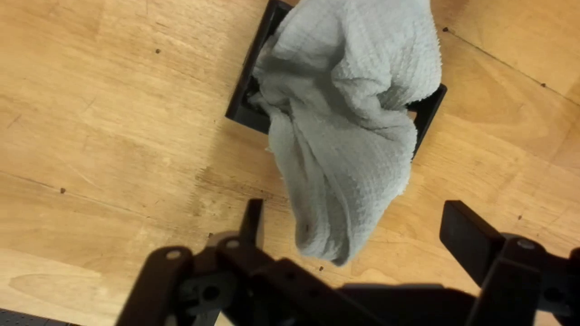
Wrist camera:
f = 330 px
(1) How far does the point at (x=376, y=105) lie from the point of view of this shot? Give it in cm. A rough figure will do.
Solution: about 22 cm
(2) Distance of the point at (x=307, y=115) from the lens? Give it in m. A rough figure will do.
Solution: about 0.23 m
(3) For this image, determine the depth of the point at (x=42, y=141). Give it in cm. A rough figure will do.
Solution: about 32 cm
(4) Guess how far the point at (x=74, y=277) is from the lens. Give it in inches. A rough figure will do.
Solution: about 14 in
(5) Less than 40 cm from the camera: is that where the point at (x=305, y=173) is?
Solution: yes
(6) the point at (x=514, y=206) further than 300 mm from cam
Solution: yes
